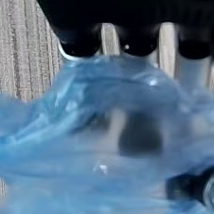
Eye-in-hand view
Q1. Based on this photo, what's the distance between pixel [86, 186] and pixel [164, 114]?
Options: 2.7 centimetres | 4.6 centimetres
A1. 4.6 centimetres

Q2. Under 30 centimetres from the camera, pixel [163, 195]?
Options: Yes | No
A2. Yes

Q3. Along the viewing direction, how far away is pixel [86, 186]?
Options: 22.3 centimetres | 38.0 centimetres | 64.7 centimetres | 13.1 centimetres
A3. 13.1 centimetres

